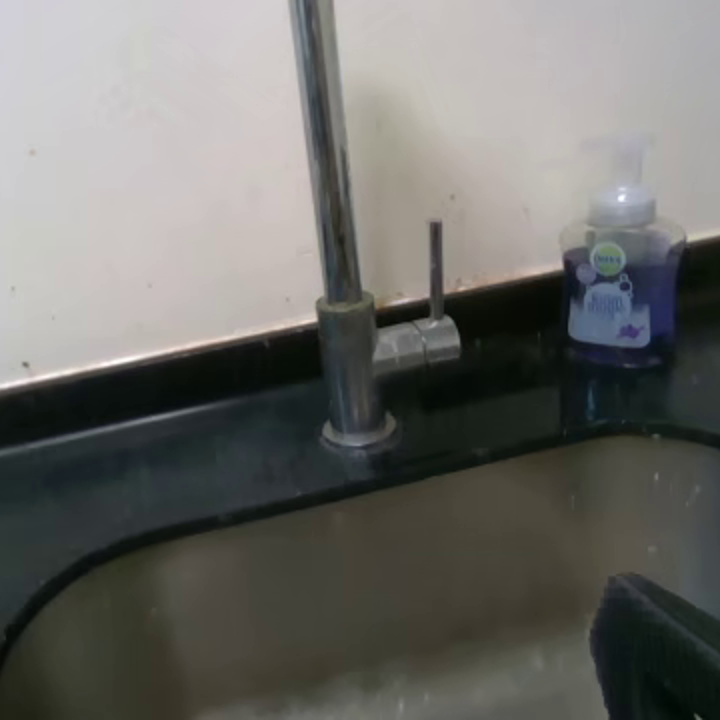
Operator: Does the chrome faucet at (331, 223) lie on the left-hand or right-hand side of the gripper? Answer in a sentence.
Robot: Relative to the end effector, the chrome faucet at (331, 223) falls on the right.
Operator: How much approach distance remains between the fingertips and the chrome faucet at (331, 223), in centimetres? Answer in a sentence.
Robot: The fingertips would come level with the chrome faucet at (331, 223) after a forward move of 32.3 cm.
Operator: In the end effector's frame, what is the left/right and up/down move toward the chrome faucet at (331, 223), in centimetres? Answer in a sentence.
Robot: To line the gripper up with the chrome faucet at (331, 223) in its own frame, it should move 2.6 cm right and 3.6 cm down.
